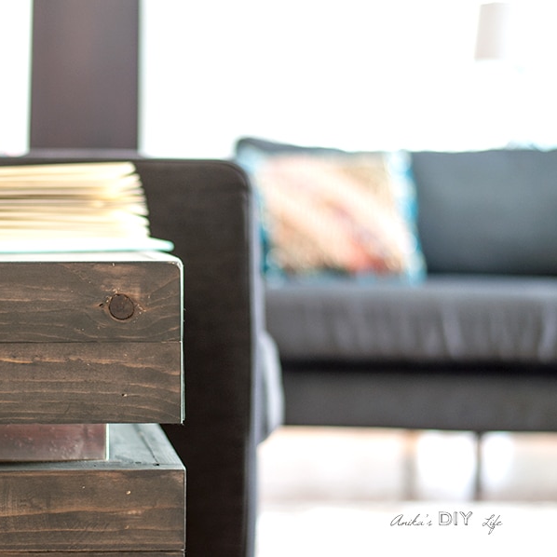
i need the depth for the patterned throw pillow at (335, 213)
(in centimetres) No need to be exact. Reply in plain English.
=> The camera sees the patterned throw pillow at (335, 213) at a depth of 329 cm.
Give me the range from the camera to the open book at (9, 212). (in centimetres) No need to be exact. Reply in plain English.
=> The open book at (9, 212) has a depth from the camera of 148 cm.
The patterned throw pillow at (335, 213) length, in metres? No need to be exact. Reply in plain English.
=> The object referred to as the patterned throw pillow at (335, 213) is roughly 0.45 m long.
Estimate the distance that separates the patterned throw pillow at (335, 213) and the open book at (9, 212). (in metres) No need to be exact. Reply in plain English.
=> The straight-line distance between the patterned throw pillow at (335, 213) and the open book at (9, 212) is 1.90 m.
